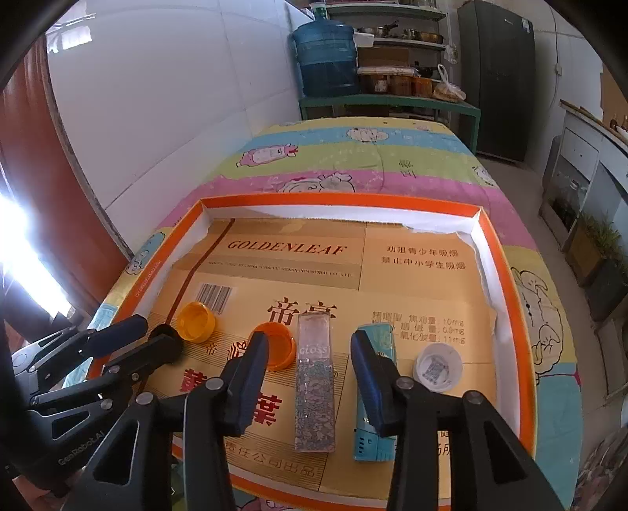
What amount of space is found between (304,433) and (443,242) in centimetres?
18.9

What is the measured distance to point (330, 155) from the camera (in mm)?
360

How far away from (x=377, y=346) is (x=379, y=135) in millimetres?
443

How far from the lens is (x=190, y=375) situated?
146 millimetres

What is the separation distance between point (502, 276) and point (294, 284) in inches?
6.33

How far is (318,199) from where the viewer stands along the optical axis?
222 millimetres

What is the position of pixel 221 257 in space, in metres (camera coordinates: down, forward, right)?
(-0.017, 0.218, -0.085)

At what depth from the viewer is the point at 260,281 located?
0.19 metres

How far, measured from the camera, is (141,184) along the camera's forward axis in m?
0.27

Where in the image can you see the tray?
(526, 353)

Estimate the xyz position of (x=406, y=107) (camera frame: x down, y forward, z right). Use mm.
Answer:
(-1317, 1456, 749)

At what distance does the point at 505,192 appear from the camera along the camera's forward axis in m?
1.12

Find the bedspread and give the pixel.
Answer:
(353, 161)

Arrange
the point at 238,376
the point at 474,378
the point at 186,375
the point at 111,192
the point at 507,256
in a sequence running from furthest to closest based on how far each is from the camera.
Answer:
the point at 111,192, the point at 507,256, the point at 186,375, the point at 474,378, the point at 238,376

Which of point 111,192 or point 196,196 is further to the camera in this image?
point 196,196

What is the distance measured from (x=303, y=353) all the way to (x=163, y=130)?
389 mm

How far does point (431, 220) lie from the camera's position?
20.1 cm

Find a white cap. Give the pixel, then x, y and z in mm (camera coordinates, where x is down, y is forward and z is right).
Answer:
(439, 365), at (54, 122, 76)

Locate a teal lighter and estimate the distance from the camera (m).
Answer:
(375, 447), 0.097 m

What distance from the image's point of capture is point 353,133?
0.43 meters

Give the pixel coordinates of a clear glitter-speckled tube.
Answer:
[314,388]

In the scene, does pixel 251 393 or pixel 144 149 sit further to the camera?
pixel 144 149
